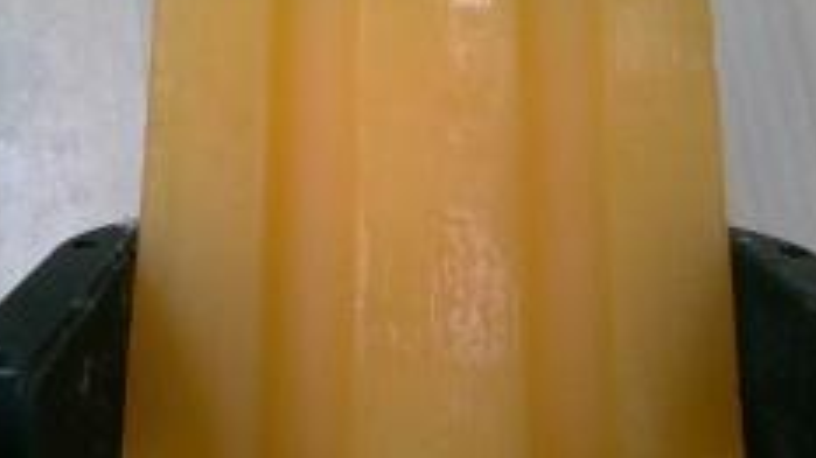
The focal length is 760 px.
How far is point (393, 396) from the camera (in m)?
0.076
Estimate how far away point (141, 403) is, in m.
0.080
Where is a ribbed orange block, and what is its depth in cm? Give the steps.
Location: (436, 431)
Endpoints: (138, 272), (726, 272)
Apparent size = 726 − 138 = 588 px
True size ≈ 6.3 cm
Depth = focal length × true size / apparent size = 760 × 6.3 / 588 = 8.1 cm
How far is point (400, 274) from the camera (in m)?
0.079
